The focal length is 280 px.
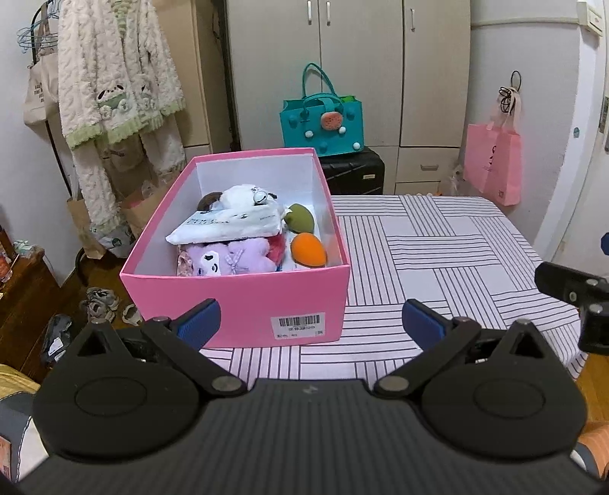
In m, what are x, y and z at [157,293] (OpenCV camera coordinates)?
(-0.132, 0.052, 0.223)

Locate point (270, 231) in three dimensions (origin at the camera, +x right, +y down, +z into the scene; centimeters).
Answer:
(-4.2, -0.4, 32.2)

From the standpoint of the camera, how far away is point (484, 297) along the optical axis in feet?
1.05

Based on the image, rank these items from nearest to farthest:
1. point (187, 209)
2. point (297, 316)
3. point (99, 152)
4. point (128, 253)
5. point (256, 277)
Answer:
point (256, 277) → point (297, 316) → point (187, 209) → point (99, 152) → point (128, 253)

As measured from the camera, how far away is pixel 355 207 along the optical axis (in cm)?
51.1

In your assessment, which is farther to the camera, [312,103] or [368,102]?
[368,102]

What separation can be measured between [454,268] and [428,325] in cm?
30.5

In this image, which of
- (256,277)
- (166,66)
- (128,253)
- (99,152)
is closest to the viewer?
(256,277)

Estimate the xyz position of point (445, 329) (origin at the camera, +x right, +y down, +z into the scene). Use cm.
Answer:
(5.3, 3.6, 9.5)

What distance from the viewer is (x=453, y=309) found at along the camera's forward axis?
12.26 inches

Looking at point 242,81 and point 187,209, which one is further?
point 242,81

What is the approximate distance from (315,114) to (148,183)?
0.78 m

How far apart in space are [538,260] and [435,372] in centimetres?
47.8

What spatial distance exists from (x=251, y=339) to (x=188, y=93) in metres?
1.21

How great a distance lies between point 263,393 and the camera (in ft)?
0.18

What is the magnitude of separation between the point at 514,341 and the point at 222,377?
8.6cm

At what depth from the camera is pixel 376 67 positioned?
1008mm

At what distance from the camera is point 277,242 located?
0.35m

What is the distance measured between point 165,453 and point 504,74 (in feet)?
4.28

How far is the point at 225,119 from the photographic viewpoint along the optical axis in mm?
1327

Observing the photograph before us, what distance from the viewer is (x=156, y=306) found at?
0.23m

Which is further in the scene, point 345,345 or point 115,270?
point 115,270

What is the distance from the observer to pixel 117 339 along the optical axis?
0.07m
